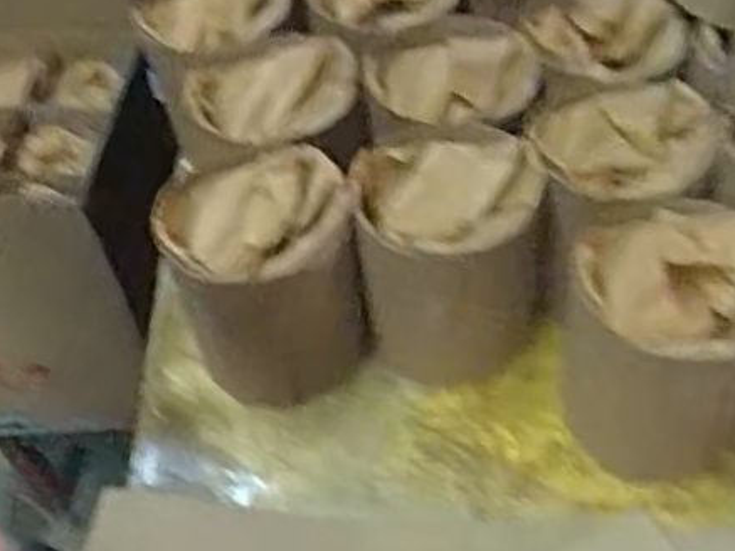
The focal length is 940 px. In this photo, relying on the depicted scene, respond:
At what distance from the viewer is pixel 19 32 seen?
1.340 meters

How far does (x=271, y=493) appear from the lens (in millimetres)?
533

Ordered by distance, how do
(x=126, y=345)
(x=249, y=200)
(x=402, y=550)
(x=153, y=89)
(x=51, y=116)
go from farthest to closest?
(x=51, y=116) → (x=126, y=345) → (x=153, y=89) → (x=249, y=200) → (x=402, y=550)

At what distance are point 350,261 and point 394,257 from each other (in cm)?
2.5

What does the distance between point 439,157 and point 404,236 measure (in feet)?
0.212

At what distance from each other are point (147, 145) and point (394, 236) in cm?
37.7

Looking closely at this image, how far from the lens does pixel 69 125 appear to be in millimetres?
1213

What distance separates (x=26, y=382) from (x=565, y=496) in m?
0.686

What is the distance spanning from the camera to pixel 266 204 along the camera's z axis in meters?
0.549

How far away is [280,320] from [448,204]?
12.1 centimetres

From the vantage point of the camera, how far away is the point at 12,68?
134.4cm

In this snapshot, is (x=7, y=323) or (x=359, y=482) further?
(x=7, y=323)

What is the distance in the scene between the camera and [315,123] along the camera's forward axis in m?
0.567

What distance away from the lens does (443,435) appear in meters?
0.544

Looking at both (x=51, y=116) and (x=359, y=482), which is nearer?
(x=359, y=482)

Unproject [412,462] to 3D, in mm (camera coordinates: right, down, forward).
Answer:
(26, 109, 536)

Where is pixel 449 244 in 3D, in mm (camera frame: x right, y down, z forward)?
(45, -16, 515)

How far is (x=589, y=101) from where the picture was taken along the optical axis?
0.593 metres

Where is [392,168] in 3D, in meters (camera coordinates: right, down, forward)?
(0.015, -0.063, 0.568)

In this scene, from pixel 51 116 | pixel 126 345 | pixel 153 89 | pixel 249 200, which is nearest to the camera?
pixel 249 200

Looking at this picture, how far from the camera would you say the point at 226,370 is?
59.8 cm

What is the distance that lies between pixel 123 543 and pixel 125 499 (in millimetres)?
24

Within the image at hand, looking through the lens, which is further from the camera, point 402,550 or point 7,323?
point 7,323
